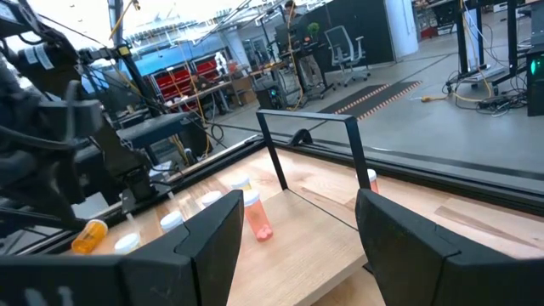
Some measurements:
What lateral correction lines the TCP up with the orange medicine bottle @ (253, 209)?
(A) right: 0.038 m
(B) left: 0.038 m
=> B
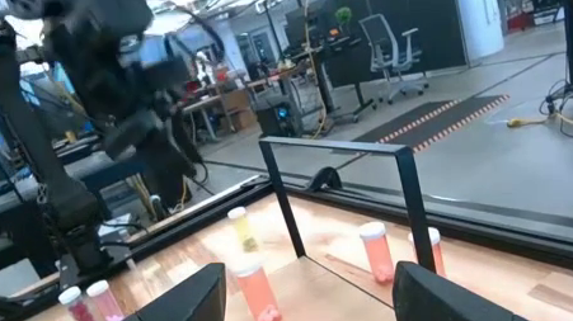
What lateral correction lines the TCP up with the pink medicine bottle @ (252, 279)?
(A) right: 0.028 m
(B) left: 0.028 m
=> B
